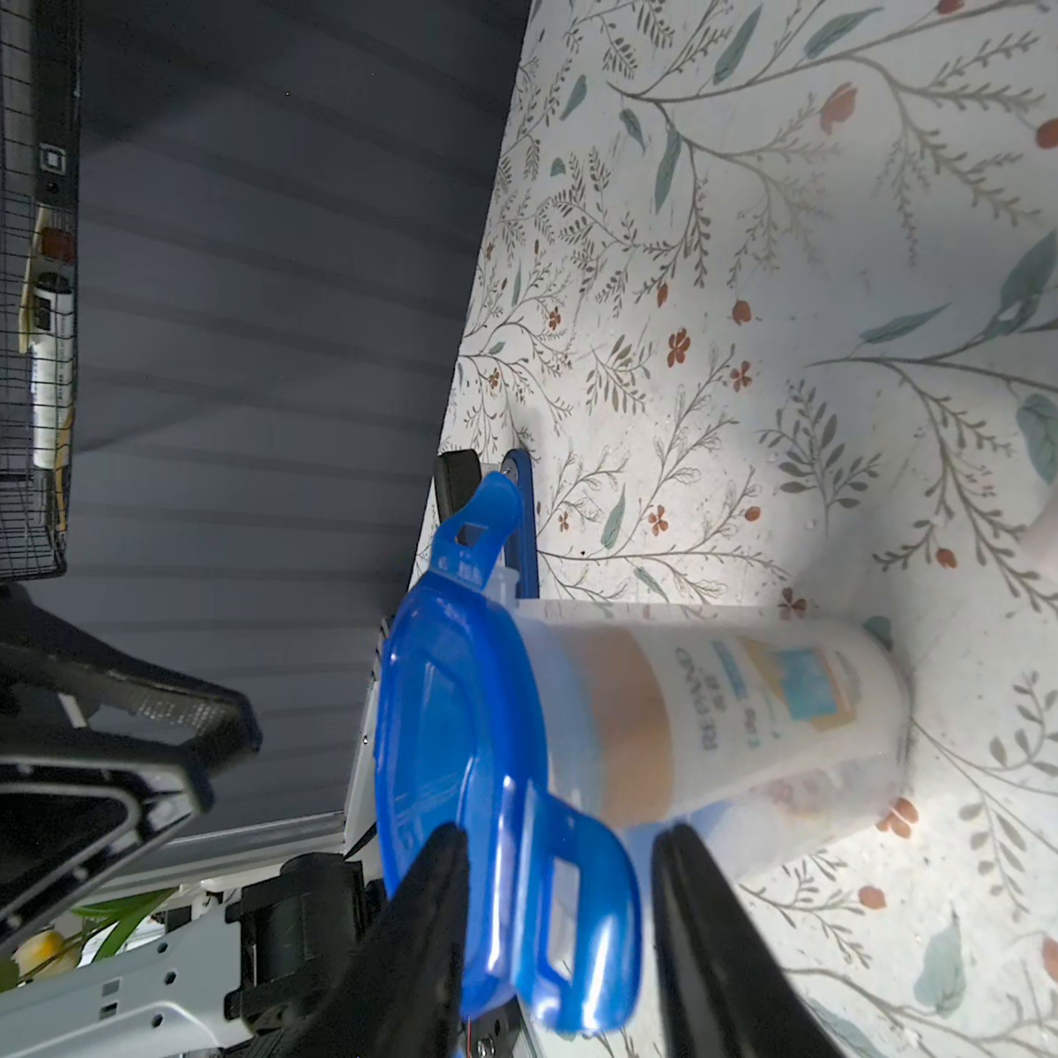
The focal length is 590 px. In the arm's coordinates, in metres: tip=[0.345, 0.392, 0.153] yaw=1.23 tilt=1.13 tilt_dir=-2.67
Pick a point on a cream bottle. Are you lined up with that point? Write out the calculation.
Cream bottle: at (627, 716)
Going straight down, the gripper lands at: (571, 857)
Offset right in the image ≈ -0.016 m, after correcting for the viewing angle (in raw pixels, the point is right of the landing spot)
Offset up in the image ≈ 0.018 m
Image right, in the arm's axes = (cos(yaw), sin(yaw)) = (cos(1.23), sin(1.23)) = (0.334, 0.942)
Image up, in the arm's axes = (-sin(yaw), cos(yaw)) = (-0.942, 0.334)
Move = offset right · image right + offset up · image up = -0.016 · (0.334, 0.942) + 0.018 · (-0.942, 0.334) = (-0.022, -0.009) m
New position = tip + move = (0.345, 0.392) + (-0.022, -0.009) = (0.323, 0.383) m
Length of the move = √((-0.022)² + (-0.009)²) = 0.024 m
Lined up (within 0.02 m)? 0.024 ≥ 0.02, so no
